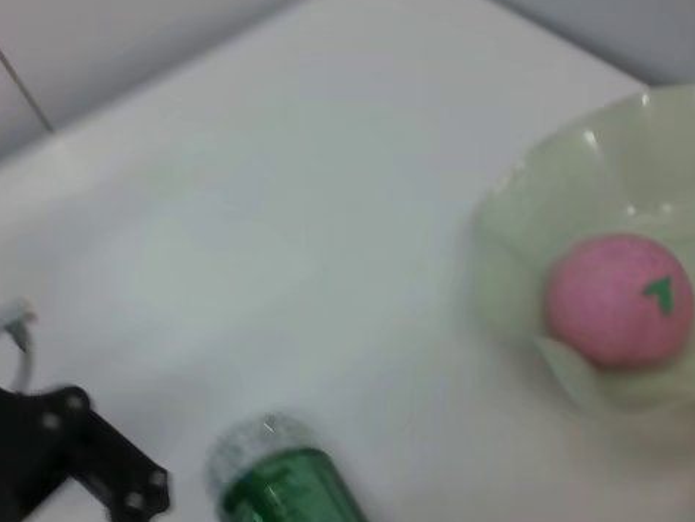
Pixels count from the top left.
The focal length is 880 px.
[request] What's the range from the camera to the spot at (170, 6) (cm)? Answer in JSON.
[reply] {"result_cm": 78.5}
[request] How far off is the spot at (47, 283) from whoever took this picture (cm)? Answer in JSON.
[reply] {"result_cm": 62.1}
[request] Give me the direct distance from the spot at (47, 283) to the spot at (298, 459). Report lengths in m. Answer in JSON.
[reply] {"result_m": 0.305}
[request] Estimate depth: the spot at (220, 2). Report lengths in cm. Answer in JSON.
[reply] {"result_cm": 80.1}
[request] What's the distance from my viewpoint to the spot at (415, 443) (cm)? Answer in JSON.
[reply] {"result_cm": 45.1}
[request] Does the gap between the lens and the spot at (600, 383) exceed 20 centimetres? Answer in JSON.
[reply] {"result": true}
